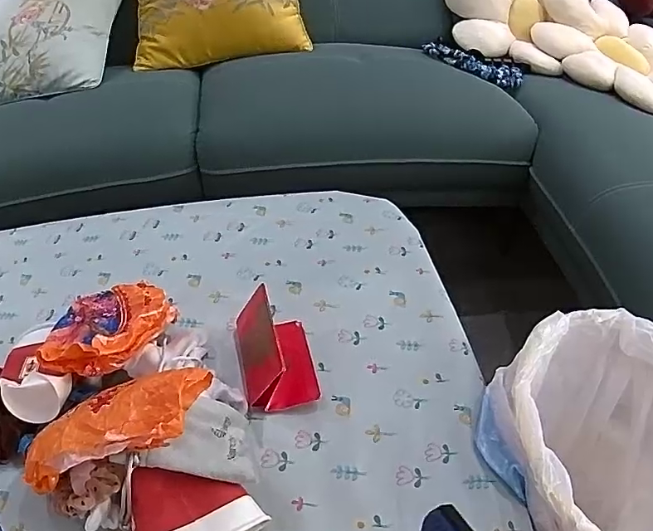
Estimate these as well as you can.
the spot at [429, 452]-the spot at [80, 481] closer to camera: The spot at [80, 481].
the spot at [245, 236]-the spot at [385, 67] closer to camera: The spot at [245, 236].
the spot at [620, 402]-the spot at [484, 321] closer to camera: The spot at [620, 402].
the spot at [635, 434] z-depth: 17.7 inches.
Euclidean the spot at [385, 67]–the spot at [429, 452]: 36.9 inches.
